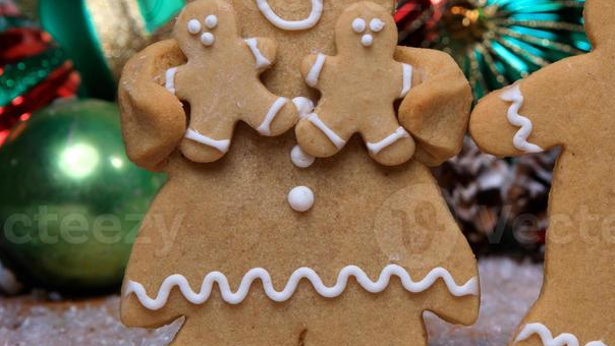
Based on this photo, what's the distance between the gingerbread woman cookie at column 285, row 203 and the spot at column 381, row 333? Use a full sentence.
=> As the crow flies, the gingerbread woman cookie at column 285, row 203 to the spot at column 381, row 333 is 4.1 centimeters.
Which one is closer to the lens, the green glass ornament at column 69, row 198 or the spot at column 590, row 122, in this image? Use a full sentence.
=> In the depth comparison of the green glass ornament at column 69, row 198 and the spot at column 590, row 122, the closer one is the spot at column 590, row 122.
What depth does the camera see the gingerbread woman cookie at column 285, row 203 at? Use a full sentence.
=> The z-distance from the camera to the gingerbread woman cookie at column 285, row 203 is 51.3 centimeters.
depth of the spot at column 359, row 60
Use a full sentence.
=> From the viewpoint of this photo, the spot at column 359, row 60 is 50.8 centimeters away.
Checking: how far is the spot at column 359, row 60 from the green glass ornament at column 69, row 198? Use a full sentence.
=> As the crow flies, the spot at column 359, row 60 to the green glass ornament at column 69, row 198 is 13.2 centimeters.
